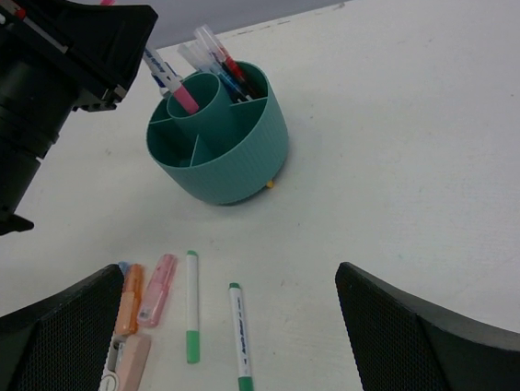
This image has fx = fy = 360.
is the claw on the left of the pink cap seen at (181, 94)? Format: JSON Answer: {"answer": false}
Up or down: where is the pink marker seen at (158, 286) in the image relative to the pink cap seen at (181, 94)? Format: JSON Answer: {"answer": "down"}
Is the pink marker seen at (158, 286) currently positioned left of the claw? Format: JSON Answer: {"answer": true}
Say the robot moves its gripper 0.1 m forward in the direction it's pointing. Would the fingertips end up past where they'd be level with the pink cap seen at (181, 94)? Format: JSON Answer: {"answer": false}
